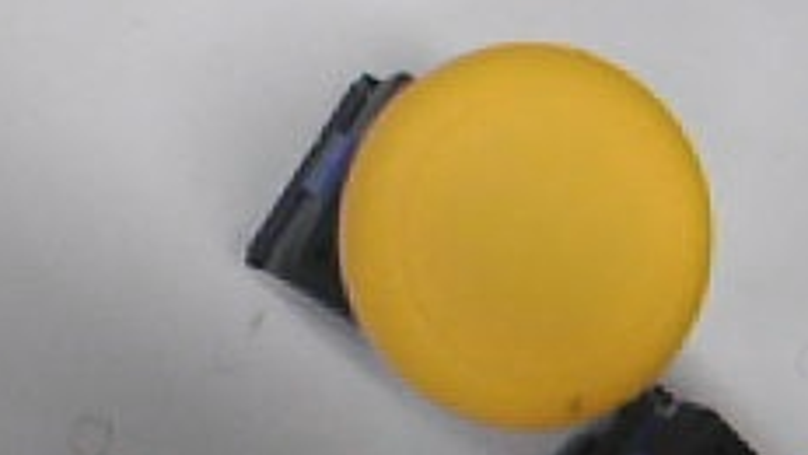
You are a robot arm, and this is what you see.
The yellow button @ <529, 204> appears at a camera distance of 17 cm.
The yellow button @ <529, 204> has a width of 4 cm.
